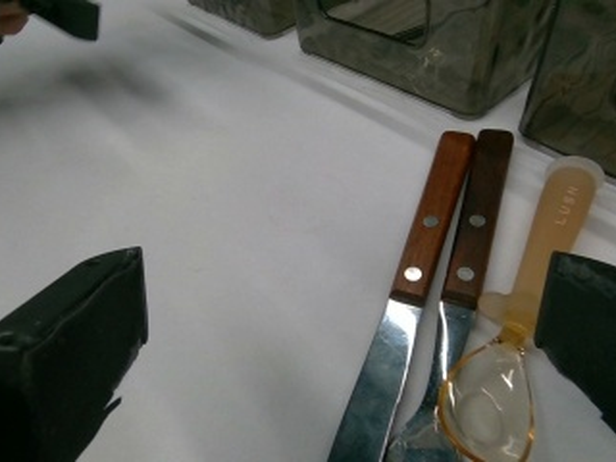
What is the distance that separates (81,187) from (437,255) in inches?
7.81

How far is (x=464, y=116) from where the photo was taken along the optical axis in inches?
8.70

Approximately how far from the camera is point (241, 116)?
259 millimetres

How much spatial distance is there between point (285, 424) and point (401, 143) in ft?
0.48

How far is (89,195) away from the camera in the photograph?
23.2 cm

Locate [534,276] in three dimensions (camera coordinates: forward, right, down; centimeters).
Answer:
(14.4, 7.7, 1.5)

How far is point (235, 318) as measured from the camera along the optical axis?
0.17 m

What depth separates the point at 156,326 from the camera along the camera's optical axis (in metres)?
0.17

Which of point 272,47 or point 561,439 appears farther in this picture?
point 272,47

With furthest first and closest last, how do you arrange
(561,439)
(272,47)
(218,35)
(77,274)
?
(218,35), (272,47), (561,439), (77,274)

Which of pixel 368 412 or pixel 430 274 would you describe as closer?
pixel 368 412

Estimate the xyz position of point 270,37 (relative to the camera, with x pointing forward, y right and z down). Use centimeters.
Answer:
(32.4, -2.9, -15.0)

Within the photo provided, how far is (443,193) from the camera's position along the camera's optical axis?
17.8cm

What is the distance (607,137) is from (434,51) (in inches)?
3.45

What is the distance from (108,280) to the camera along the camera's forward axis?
0.07 meters

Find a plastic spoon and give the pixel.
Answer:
(514, 337)

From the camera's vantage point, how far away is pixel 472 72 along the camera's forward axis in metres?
0.20

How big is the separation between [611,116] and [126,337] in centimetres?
19.0
